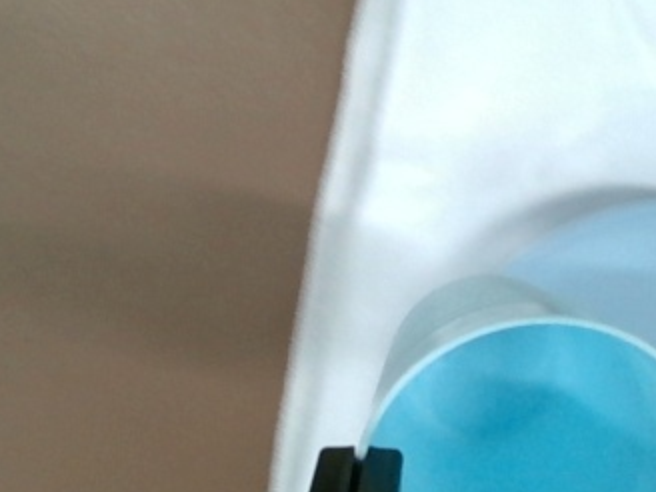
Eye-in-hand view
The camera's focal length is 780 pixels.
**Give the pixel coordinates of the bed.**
I can't spot any bed.

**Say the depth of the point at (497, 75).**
292 mm

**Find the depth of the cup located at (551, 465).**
236 mm

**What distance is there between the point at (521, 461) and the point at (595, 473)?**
32 mm

